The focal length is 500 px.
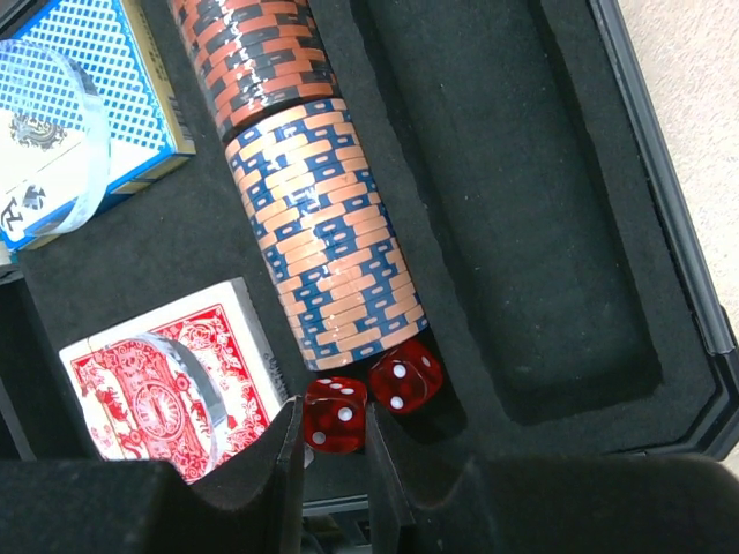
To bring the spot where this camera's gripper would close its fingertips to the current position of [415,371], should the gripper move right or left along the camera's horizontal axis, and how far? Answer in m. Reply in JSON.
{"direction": "right", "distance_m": 0.024}

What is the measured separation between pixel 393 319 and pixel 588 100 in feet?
0.233

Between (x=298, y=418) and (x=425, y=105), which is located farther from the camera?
(x=425, y=105)

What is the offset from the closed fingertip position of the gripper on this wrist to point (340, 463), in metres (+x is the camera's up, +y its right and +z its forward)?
(-0.023, 0.000, 0.016)

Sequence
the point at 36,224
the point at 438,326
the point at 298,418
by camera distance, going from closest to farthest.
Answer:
the point at 298,418 → the point at 438,326 → the point at 36,224

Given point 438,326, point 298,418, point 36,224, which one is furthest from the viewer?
point 36,224

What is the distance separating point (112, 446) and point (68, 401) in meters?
0.073

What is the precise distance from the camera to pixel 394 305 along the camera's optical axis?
0.442 feet

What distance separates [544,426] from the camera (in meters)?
0.138

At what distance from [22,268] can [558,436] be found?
0.686 ft

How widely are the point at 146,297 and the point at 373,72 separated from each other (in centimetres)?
11.0

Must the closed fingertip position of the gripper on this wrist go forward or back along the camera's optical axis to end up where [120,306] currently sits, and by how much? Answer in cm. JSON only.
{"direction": "forward", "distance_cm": 3.6}

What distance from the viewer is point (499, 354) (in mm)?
156

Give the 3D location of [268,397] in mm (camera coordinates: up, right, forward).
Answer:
(-39, -33, 159)

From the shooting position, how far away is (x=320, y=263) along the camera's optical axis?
0.131 m

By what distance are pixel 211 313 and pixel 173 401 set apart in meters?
0.035

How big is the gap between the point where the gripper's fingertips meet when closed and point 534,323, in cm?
6.5

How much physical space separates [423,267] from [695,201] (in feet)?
0.307

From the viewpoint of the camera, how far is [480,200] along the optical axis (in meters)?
0.154

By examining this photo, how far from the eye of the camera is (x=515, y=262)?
0.154m

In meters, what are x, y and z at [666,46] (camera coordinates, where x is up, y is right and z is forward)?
(0.070, 0.091, 0.157)

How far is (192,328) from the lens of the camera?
0.163 m

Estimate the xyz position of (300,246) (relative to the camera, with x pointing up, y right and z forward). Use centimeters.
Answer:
(0.8, -1.8, 13.2)

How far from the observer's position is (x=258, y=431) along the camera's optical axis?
163mm

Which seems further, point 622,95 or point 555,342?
point 555,342

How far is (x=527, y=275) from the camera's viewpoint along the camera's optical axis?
0.154 metres
